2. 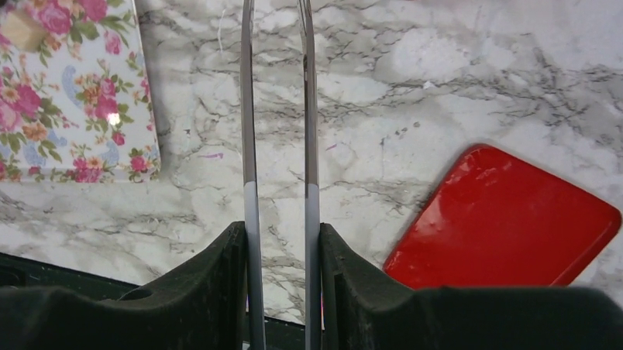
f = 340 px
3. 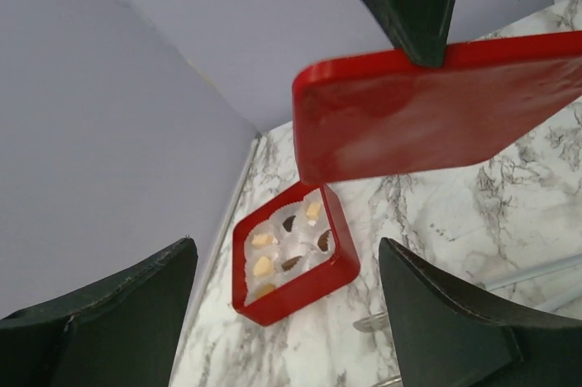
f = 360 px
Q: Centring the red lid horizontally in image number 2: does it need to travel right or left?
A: left
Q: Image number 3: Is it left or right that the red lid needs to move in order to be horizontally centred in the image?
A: left
